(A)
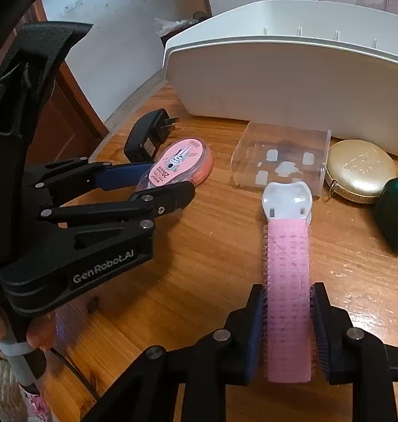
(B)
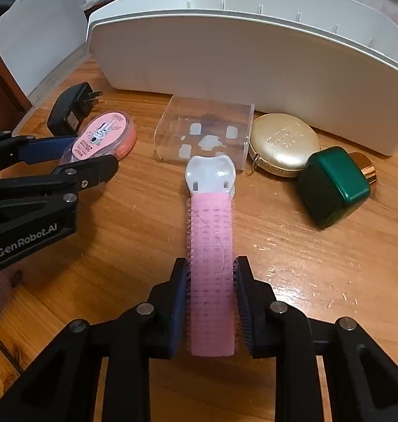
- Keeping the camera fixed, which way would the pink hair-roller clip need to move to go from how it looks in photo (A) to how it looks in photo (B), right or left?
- Left
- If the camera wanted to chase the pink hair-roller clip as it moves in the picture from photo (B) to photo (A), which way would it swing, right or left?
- Right
